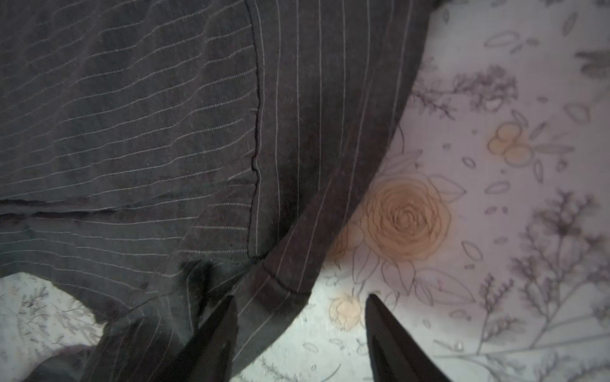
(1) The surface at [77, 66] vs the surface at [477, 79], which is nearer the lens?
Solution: The surface at [477, 79].
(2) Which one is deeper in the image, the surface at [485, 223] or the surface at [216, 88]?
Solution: The surface at [216, 88].
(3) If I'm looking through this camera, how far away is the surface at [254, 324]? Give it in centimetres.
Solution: 9.6 cm.
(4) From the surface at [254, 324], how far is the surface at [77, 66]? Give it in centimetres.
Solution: 22.6 cm.
